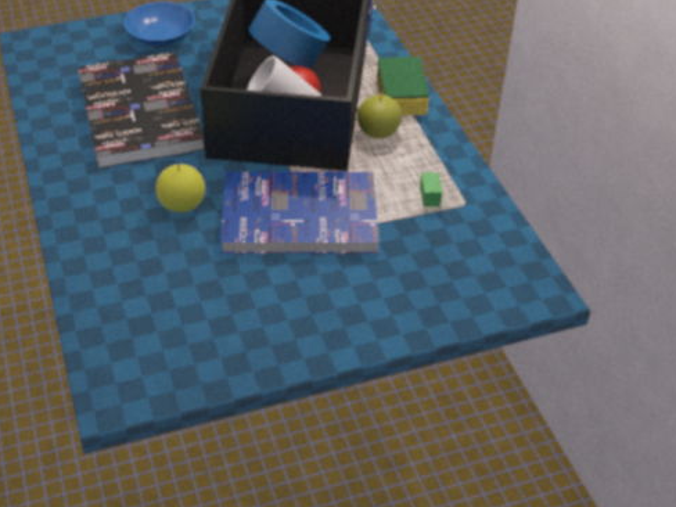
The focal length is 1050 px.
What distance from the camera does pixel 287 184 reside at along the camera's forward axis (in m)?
1.389

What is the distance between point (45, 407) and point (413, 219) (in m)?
1.242

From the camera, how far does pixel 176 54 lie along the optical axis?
159.6 centimetres

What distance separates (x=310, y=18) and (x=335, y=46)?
6.2 cm

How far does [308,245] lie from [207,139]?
23.0cm

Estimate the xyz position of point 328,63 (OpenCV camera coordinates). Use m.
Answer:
(-0.014, -0.296, 1.618)

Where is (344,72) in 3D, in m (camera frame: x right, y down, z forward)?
(0.010, -0.277, 1.601)

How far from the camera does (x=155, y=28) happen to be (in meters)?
1.675

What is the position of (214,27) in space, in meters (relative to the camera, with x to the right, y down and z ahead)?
(-0.202, -0.369, 1.689)

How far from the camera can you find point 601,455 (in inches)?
82.82

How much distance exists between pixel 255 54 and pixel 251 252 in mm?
436

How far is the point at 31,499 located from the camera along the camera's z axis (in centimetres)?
213.5

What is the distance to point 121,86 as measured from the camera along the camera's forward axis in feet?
5.030

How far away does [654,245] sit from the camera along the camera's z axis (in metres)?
1.752

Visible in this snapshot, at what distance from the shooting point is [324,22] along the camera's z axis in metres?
1.618

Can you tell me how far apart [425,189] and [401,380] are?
1.072 m

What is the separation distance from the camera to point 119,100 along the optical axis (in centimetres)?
150.9
